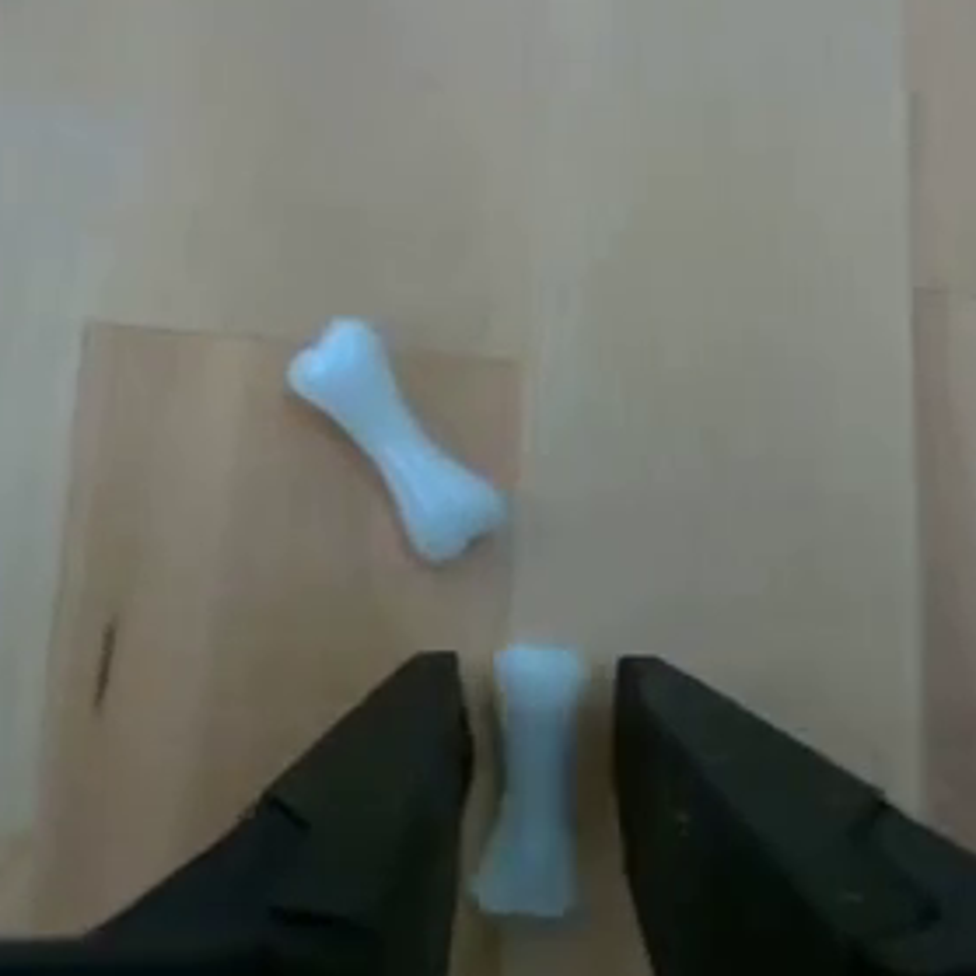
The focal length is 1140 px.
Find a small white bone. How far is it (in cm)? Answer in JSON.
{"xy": [449, 508], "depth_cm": 10.9}
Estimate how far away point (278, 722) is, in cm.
10.6
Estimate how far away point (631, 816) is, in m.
0.094
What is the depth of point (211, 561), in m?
0.107
